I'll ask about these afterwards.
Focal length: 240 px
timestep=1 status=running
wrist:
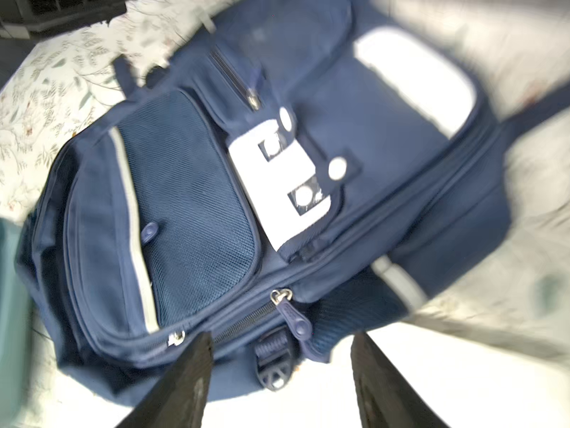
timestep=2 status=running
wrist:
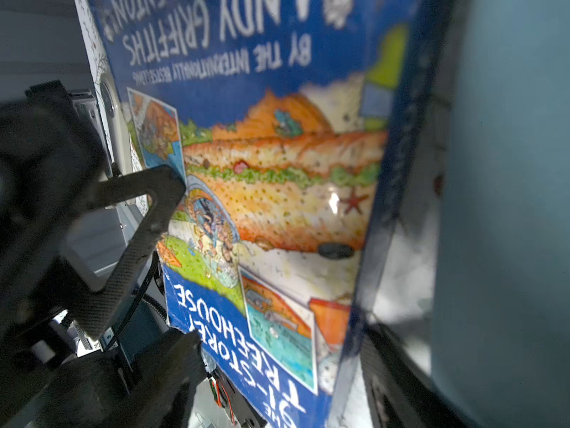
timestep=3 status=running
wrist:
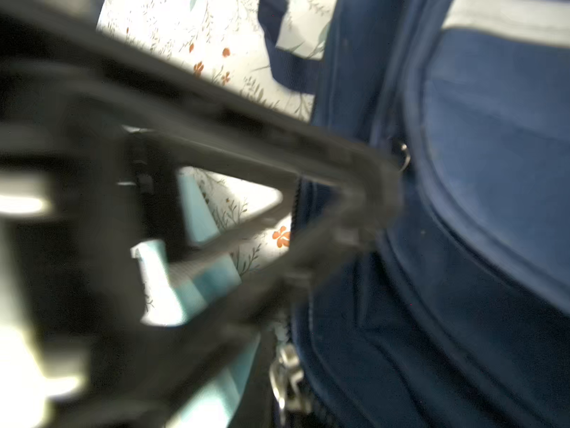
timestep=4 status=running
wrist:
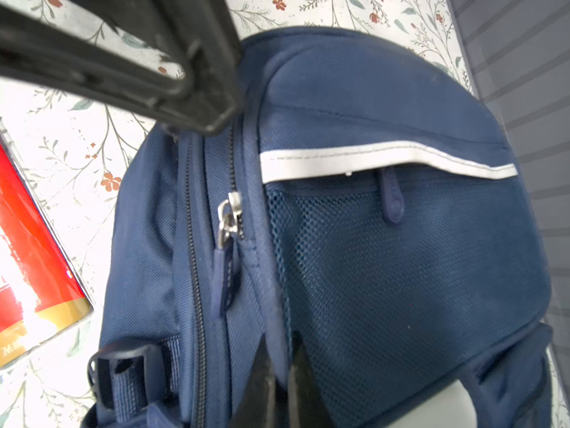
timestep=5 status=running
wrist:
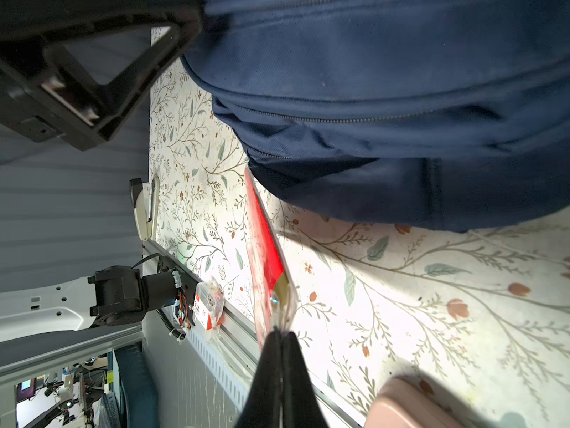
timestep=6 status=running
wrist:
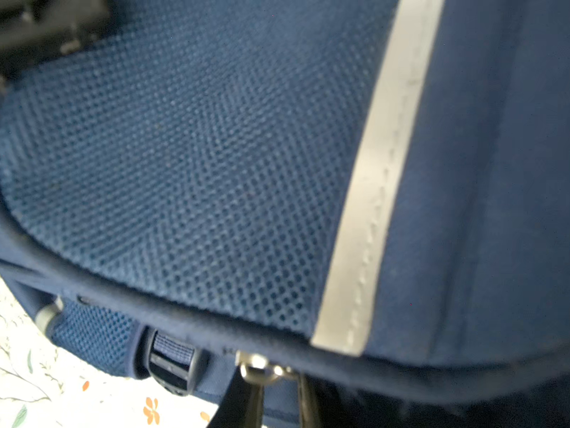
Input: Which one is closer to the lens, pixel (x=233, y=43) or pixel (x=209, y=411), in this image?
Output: Pixel (x=233, y=43).
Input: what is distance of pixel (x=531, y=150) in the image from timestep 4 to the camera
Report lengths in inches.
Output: ~15.0 in.
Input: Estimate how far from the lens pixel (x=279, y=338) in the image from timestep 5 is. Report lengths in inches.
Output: ~3.5 in.
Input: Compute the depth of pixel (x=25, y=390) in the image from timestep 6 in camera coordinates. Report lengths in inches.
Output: ~9.3 in.
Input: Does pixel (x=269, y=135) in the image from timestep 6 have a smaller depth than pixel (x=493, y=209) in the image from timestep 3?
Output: Yes.
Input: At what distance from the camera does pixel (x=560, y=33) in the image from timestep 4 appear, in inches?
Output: ~13.3 in.
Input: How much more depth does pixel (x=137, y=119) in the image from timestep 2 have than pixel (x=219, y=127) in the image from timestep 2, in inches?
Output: ~1.5 in.
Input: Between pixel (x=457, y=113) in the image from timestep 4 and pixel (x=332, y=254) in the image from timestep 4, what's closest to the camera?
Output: Pixel (x=332, y=254) in the image from timestep 4.
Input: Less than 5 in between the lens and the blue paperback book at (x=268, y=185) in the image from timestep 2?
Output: Yes.
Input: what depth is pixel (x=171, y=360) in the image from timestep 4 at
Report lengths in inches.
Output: ~4.9 in.
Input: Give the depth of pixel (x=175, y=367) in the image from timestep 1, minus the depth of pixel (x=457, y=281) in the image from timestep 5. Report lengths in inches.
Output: -3.0 in.
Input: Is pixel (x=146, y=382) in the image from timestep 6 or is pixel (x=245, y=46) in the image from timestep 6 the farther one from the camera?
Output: Pixel (x=146, y=382) in the image from timestep 6.
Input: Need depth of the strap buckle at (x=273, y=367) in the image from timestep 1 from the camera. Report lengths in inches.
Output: ~6.3 in.
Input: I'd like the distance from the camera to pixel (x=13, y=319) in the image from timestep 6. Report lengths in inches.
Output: ~10.4 in.
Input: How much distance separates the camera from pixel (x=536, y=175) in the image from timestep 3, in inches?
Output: ~3.3 in.
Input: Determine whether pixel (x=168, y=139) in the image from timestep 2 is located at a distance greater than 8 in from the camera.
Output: No.
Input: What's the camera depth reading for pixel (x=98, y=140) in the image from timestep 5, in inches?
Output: ~5.0 in.
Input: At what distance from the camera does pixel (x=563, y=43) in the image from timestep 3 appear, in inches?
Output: ~3.2 in.
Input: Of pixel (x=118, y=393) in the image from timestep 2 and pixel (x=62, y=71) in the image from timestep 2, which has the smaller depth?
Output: Pixel (x=118, y=393) in the image from timestep 2.
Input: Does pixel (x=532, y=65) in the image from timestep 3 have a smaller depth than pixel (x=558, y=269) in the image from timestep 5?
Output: Yes.
